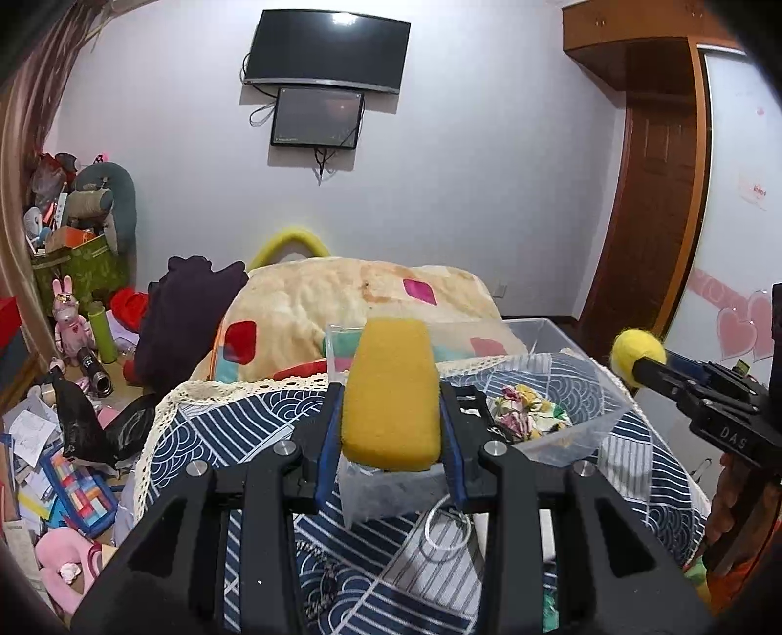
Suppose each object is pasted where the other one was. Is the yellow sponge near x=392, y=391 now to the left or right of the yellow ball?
Right.
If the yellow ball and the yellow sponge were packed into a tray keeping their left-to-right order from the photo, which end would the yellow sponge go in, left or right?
Left.
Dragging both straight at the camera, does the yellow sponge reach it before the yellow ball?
Yes.
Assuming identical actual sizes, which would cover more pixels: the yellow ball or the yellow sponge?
The yellow sponge.
